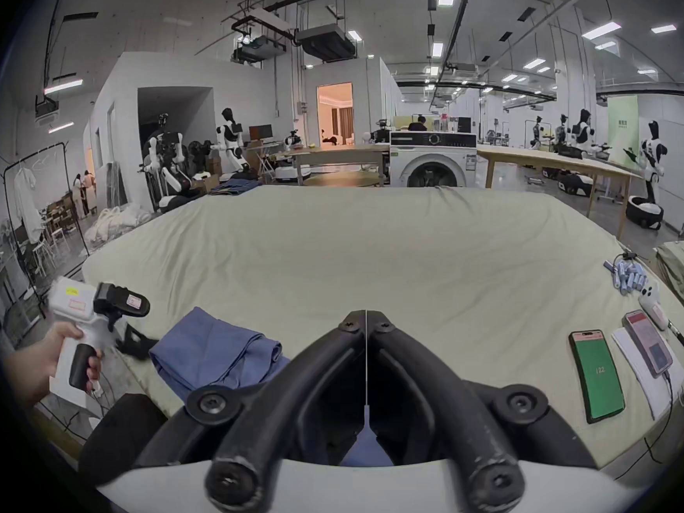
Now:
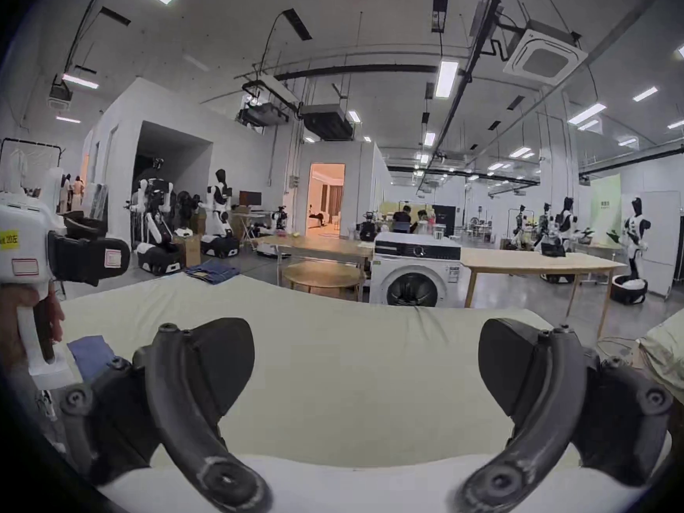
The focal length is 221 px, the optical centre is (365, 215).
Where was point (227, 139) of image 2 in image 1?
[226, 81]
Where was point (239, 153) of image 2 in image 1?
[242, 92]
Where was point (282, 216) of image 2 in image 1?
[296, 139]
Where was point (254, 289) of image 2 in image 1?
[277, 191]
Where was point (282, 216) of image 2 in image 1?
[295, 139]
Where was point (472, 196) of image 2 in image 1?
[487, 109]
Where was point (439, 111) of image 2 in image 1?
[444, 21]
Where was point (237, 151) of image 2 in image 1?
[239, 90]
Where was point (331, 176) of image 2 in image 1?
[339, 99]
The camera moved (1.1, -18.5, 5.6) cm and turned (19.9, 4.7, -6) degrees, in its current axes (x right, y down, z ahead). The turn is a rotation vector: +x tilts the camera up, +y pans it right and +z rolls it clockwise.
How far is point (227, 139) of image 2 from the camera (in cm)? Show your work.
Match in image 1: (226, 81)
Lens distortion: too large to triangulate
Estimated depth ≈ 460.1 cm
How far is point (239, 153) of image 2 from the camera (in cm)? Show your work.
Match in image 1: (242, 92)
Lens distortion: too large to triangulate
Estimated depth ≈ 509.4 cm
